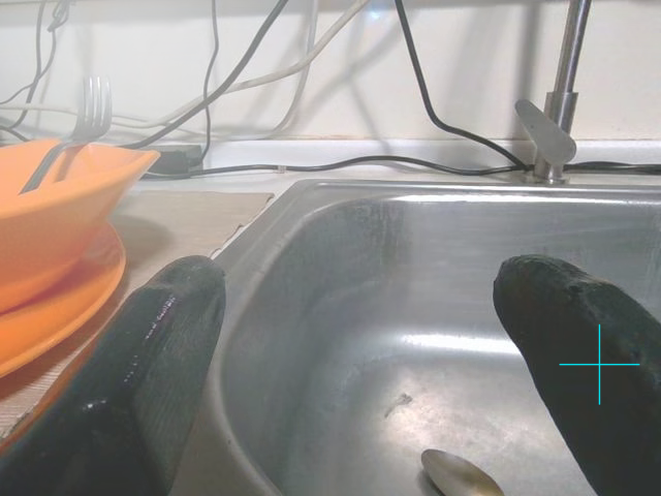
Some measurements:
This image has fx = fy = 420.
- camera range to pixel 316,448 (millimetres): 326
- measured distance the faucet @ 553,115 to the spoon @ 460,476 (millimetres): 341
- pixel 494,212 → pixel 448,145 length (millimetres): 116
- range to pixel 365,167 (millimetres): 498
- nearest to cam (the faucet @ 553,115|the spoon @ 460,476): spoon
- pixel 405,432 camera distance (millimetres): 355
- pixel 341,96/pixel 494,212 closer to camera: pixel 494,212
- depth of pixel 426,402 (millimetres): 387
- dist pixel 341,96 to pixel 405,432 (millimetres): 367
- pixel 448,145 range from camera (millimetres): 483
